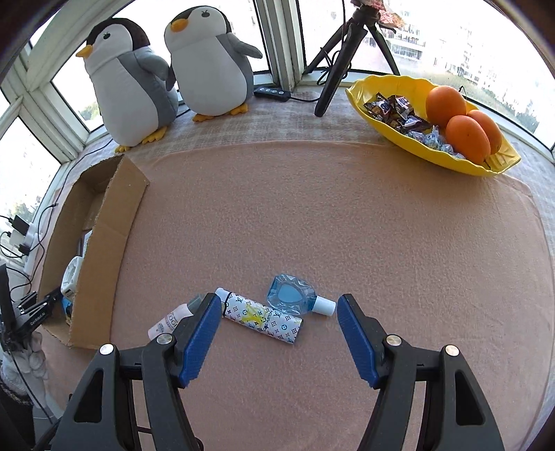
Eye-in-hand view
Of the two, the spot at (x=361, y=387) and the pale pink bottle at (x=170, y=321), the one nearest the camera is the spot at (x=361, y=387).
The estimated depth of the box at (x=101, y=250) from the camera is 189 millimeters.
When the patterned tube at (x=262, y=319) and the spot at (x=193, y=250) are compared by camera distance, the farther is the spot at (x=193, y=250).
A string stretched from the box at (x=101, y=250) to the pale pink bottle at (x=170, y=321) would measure 127 millimeters.
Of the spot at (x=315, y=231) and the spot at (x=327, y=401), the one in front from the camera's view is the spot at (x=327, y=401).
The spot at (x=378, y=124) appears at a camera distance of 195 millimeters.
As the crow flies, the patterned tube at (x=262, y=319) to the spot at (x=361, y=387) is 107 millimeters.
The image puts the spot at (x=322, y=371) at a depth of 155 millimeters.
